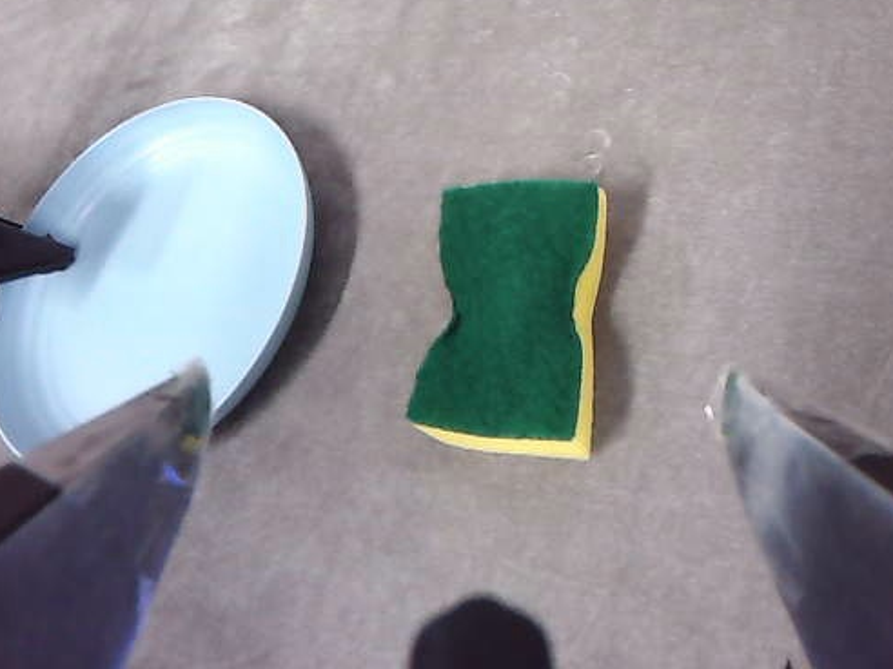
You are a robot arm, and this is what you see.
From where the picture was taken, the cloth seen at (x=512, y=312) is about 0.304 m away.
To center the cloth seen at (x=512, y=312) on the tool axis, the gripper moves 0.017 m to the right and 0.066 m down.
